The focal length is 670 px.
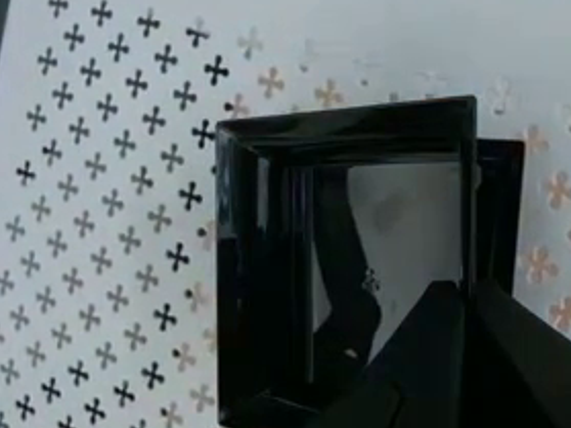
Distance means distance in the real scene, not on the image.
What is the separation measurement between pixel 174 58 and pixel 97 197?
0.044m

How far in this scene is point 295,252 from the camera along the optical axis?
15.1 cm

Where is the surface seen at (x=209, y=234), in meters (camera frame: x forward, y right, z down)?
(0.173, -0.018, 0.005)

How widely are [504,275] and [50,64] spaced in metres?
0.140

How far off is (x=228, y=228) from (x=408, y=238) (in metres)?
0.038

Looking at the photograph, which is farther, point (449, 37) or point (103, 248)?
point (103, 248)

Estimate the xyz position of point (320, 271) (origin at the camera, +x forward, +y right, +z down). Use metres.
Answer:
(0.152, 0.008, 0.013)

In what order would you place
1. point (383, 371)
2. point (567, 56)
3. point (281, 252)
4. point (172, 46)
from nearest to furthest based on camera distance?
1. point (383, 371)
2. point (567, 56)
3. point (281, 252)
4. point (172, 46)

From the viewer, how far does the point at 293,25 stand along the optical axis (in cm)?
15.9

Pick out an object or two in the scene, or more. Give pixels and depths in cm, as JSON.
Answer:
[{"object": "square plate", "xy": [346, 259], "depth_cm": 14.8}]

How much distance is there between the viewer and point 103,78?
18.9cm

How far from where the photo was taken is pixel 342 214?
14.9 centimetres

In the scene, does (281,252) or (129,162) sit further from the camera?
(129,162)

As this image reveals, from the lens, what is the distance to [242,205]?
0.477ft

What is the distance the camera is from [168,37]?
0.584 ft

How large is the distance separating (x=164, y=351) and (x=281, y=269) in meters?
0.049

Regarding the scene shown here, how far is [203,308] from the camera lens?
0.174 meters

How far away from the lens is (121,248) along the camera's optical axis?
187mm
